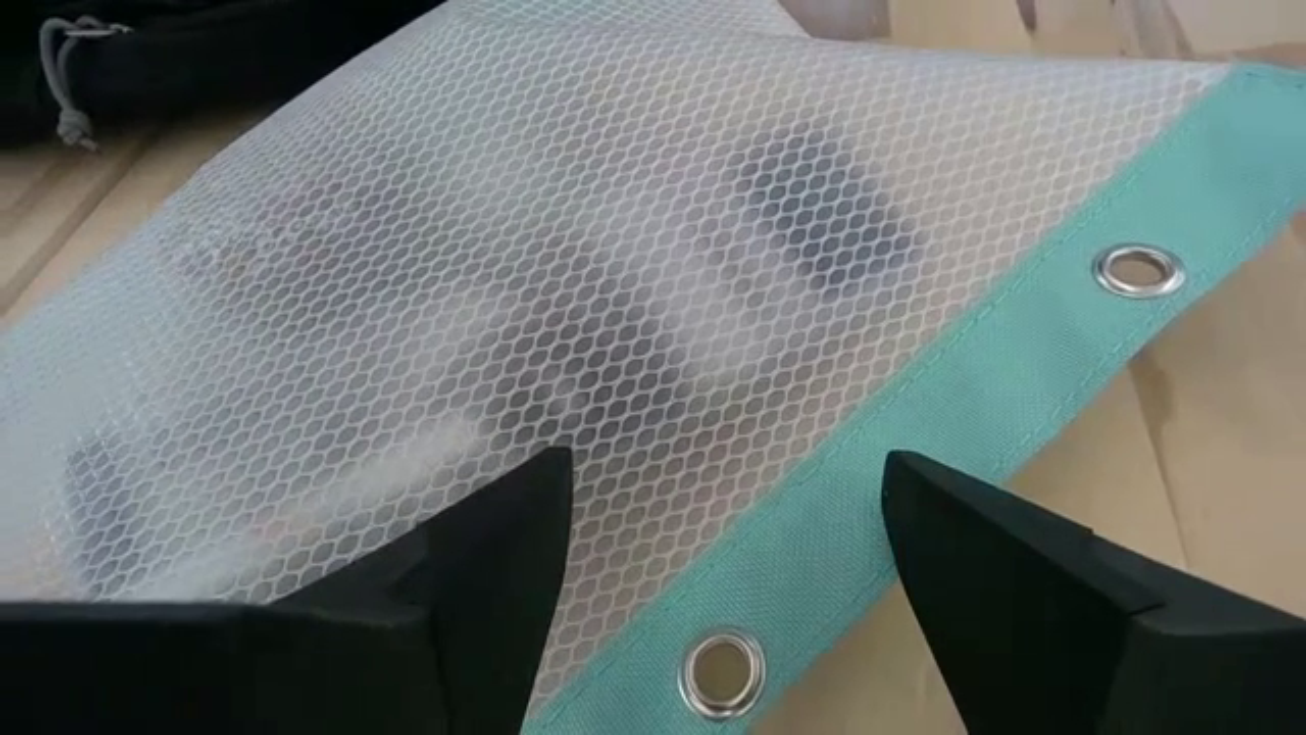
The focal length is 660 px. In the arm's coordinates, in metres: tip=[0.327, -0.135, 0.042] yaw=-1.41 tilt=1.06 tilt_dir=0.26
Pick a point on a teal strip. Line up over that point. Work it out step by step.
Teal strip: at (786, 580)
Where the gripper would land: (731, 539)
Offset right in the image: about 0.009 m
Offset up in the image: about -0.011 m
Image right, in the arm's axes = (cos(yaw), sin(yaw)) = (cos(-1.41), sin(-1.41)) = (0.160, -0.987)
Image up, in the arm's axes = (-sin(yaw), cos(yaw)) = (0.987, 0.160)
Move = offset right * image right + offset up * image up = 0.009 * (0.160, -0.987) + (-0.011) * (0.987, 0.160) = (-0.009, -0.011) m
Target = tip + move = (0.327, -0.135) + (-0.009, -0.011) = (0.318, -0.146) m
Length of the move = sqrt((-0.009)^2 + (-0.011)^2) = 0.014 m
Lined up before moving (within 0.02 m)? 0.014 < 0.02, so yes
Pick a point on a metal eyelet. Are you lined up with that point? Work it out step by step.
Metal eyelet: at (1135, 268)
Where the gripper would land: (731, 539)
Offset right in the image: about 0.083 m
Offset up in the image: about 0.041 m
Image right, in the arm's axes = (cos(yaw), sin(yaw)) = (cos(-1.41), sin(-1.41)) = (0.160, -0.987)
Image up, in the arm's axes = (-sin(yaw), cos(yaw)) = (0.987, 0.160)
Move = offset right * image right + offset up * image up = 0.083 * (0.160, -0.987) + 0.041 * (0.987, 0.160) = (0.054, -0.075) m
Target = tip + move = (0.327, -0.135) + (0.054, -0.075) = (0.381, -0.210) m
Length of the move = sqrt(0.054^2 + (-0.075)^2) = 0.092 m
Lined up (within 0.02 m)? 0.092 >= 0.02, so no
